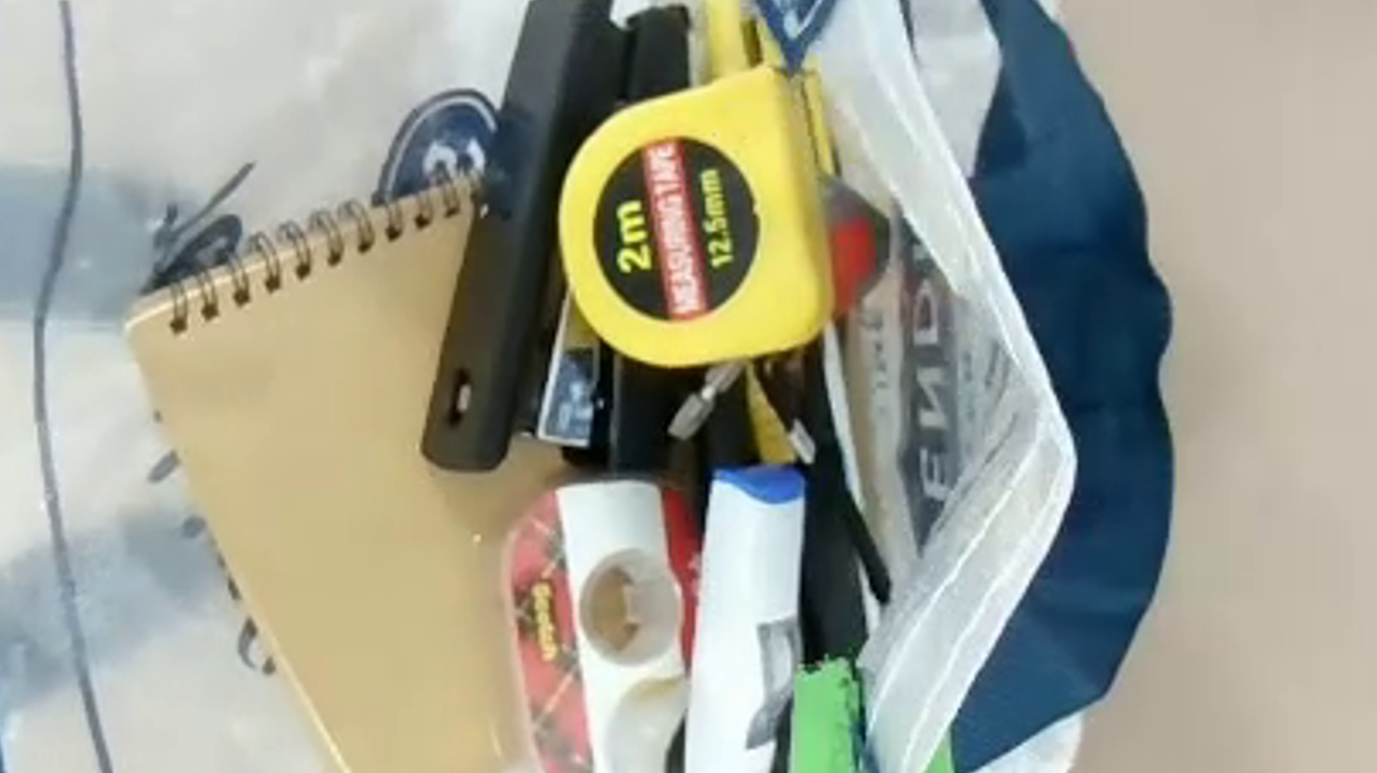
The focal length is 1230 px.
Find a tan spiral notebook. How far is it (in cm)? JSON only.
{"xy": [291, 359], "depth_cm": 28.0}
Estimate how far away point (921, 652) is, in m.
0.13
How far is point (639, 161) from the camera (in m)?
0.26
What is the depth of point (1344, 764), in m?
0.32
